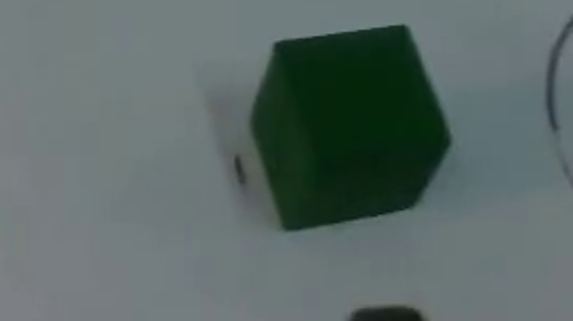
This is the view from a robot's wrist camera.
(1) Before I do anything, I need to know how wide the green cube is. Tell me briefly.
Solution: Probably around 2.7 in.
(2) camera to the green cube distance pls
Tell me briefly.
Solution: 16.4 in, roughly.
